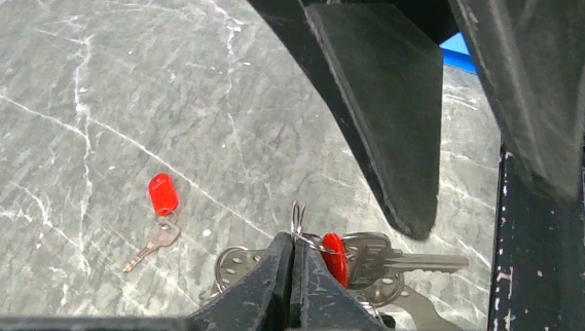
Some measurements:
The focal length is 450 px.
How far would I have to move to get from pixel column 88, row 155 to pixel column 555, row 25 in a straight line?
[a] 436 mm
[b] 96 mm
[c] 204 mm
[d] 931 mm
a
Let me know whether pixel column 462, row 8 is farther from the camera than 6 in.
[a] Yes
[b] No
b
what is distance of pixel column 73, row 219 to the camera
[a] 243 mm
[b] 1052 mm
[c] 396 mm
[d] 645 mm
c
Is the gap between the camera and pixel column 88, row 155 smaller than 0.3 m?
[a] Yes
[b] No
b
